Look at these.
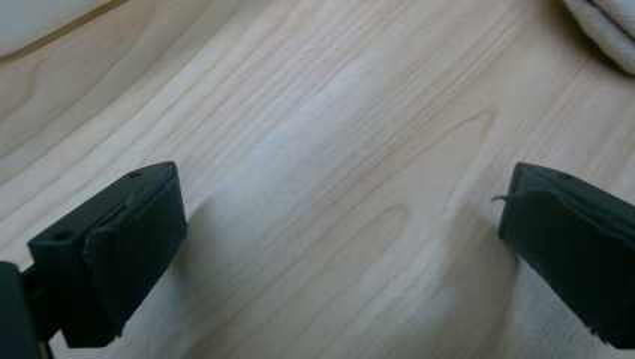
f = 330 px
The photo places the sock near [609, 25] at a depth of 11.4 cm.
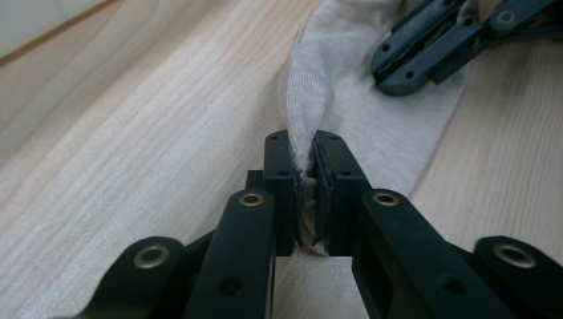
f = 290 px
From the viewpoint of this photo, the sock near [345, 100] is 12.9 cm away.
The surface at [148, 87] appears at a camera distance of 12.8 cm.
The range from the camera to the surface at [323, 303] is 10.0 cm.
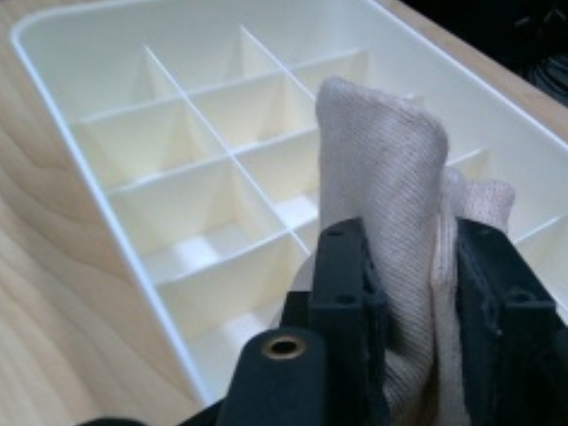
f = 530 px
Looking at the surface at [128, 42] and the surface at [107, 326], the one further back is the surface at [128, 42].
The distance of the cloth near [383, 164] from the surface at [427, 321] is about 2.9 cm.
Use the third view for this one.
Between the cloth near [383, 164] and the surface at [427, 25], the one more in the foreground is the cloth near [383, 164].
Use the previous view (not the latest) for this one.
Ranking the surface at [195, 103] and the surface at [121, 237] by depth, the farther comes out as the surface at [195, 103].
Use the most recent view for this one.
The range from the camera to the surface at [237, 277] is 23.3 cm.
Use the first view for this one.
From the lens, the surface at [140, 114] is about 11.1 cm away.
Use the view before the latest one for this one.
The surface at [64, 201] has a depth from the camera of 10.3 cm.
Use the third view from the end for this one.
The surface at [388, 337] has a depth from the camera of 8.4 cm.
